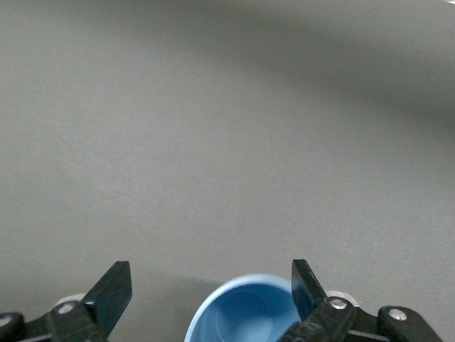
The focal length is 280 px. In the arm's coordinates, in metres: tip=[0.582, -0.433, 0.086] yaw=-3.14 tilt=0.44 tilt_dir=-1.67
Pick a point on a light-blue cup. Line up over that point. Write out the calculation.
Light-blue cup: pixel (250, 309)
Going straight down, the gripper lands at: (214, 277)
Error right in the picture ≈ 0.032 m
Error up in the picture ≈ -0.027 m
Picture right, in the arm's axes = (cos(yaw), sin(yaw)) = (cos(-3.14), sin(-3.14)) = (-1.000, -0.002)
Picture up, in the arm's axes = (-sin(yaw), cos(yaw)) = (0.002, -1.000)
Move = error right × picture right + error up × picture up = 0.032 × (-1.000, -0.002) + (-0.027) × (0.002, -1.000) = (-0.032, 0.027) m
Target = tip + move = (0.582, -0.433) + (-0.032, 0.027) = (0.550, -0.406) m
Distance to move = √((-0.032)² + 0.027²) = 0.042 m
Lined up before moving (within 0.02 m)? 0.042 ≥ 0.02, so no
